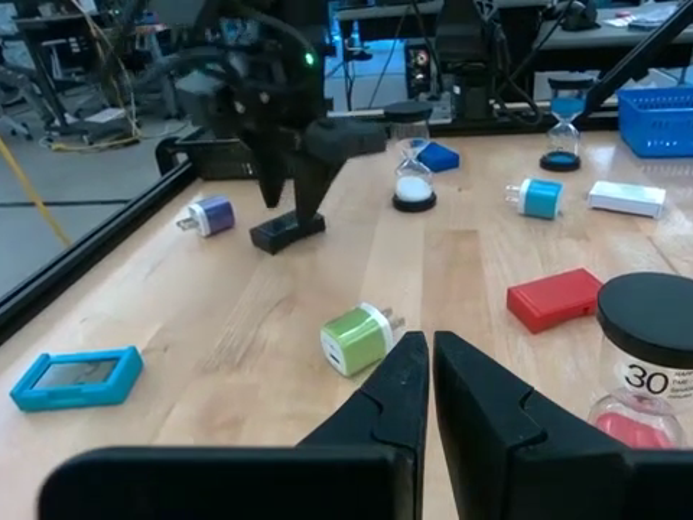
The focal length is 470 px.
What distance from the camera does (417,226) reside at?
0.439 metres

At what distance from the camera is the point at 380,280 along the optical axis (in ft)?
1.202

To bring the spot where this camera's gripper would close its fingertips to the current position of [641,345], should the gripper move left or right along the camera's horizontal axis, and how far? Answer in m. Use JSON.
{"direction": "right", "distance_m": 0.077}

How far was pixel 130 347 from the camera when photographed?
30.5cm

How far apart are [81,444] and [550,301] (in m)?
0.288

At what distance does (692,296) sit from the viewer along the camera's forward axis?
15.5 centimetres

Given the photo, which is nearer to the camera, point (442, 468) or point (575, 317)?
point (442, 468)

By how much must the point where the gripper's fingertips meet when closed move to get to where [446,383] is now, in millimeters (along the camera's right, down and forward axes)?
(1, 3, -20)

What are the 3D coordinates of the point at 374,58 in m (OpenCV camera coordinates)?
(0.068, -0.480, 1.116)

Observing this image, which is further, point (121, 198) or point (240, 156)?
point (121, 198)

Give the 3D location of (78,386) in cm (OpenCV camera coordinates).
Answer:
(-15.6, 7.4, 28.3)

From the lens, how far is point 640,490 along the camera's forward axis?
0.110ft

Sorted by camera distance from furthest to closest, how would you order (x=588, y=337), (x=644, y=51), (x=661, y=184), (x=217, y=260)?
(x=644, y=51)
(x=661, y=184)
(x=217, y=260)
(x=588, y=337)

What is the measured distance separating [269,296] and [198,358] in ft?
0.247

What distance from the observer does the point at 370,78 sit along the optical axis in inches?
45.43

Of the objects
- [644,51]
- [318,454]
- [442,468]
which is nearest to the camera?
[318,454]

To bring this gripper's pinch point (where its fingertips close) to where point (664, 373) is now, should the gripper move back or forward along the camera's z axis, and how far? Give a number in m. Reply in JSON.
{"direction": "forward", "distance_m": 0.037}

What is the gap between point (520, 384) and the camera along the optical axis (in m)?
0.075

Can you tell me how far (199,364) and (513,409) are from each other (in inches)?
10.75

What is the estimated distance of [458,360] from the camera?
87mm

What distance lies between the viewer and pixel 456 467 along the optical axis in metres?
0.085

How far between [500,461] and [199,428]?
9.20 inches

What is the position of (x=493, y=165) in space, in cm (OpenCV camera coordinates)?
(17.5, -11.3, 54.8)

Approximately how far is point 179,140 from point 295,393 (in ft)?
1.382

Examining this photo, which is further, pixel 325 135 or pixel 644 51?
pixel 644 51

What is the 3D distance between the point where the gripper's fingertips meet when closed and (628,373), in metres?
0.096

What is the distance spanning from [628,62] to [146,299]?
0.619 meters
